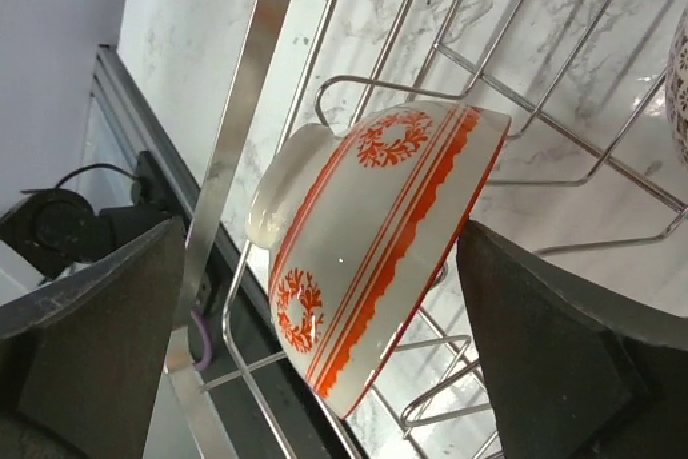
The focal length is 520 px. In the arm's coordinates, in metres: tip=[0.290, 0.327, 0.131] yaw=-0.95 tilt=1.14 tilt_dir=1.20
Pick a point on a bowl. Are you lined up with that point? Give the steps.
Bowl: pixel (358, 214)
Where the gripper would land if it went straight down: (320, 234)
Offset right in the picture ~ 0.018 m
Offset up in the picture ~ 0.008 m
Picture right, in the arm's axes = (cos(yaw), sin(yaw)) = (cos(-0.95), sin(-0.95)) = (0.582, -0.813)
Picture up, in the arm's axes = (-sin(yaw), cos(yaw)) = (0.813, 0.582)
Move = offset right * picture right + offset up * picture up = 0.018 * (0.582, -0.813) + 0.008 * (0.813, 0.582) = (0.017, -0.010) m
Target = tip + move = (0.290, 0.327) + (0.017, -0.010) = (0.307, 0.317) m
Distance to move = sqrt(0.017**2 + (-0.010)**2) = 0.01972 m
Lined up (within 0.02 m)? 0.01972 < 0.02, so yes
